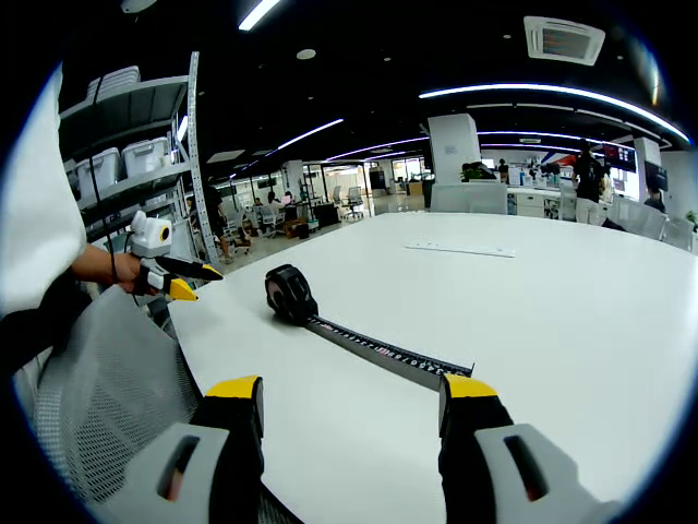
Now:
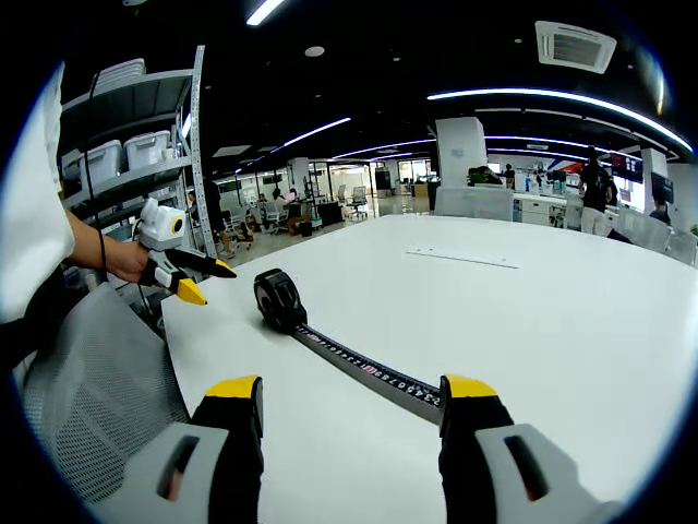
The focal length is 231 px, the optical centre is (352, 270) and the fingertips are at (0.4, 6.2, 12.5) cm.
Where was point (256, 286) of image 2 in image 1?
[268, 282]
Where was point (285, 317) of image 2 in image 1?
[297, 309]
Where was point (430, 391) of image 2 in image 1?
[440, 366]
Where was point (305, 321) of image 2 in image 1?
[317, 312]
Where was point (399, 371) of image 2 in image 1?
[410, 351]
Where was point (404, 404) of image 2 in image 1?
[416, 380]
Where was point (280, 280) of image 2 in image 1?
[292, 274]
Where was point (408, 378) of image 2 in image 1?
[419, 356]
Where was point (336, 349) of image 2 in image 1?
[349, 336]
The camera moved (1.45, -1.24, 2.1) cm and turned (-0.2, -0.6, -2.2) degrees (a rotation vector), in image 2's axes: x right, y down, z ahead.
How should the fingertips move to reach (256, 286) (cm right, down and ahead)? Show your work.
In image 1: (268, 282)
Lens distortion: too large to triangulate
Depth by eye: about 32.7 cm
Right of the camera: about -14.4 cm
Down from the camera: about 2.5 cm
Offset = (right, down, depth) - fingertips = (-14.4, 2.5, 32.7) - (0.4, 6.2, 12.5) = (-14.8, -3.7, 20.2) cm
If I closed now, would that point be between the fingertips? no
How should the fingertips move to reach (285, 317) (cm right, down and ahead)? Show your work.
In image 1: (297, 309)
Lens distortion: too large to triangulate
Depth by eye: about 30.7 cm
Right of the camera: about -9.4 cm
Down from the camera: about 6.5 cm
Offset = (right, down, depth) - fingertips = (-9.4, 6.5, 30.7) - (0.4, 6.2, 12.5) = (-9.8, 0.3, 18.2) cm
If I closed now, would that point be between the fingertips? no
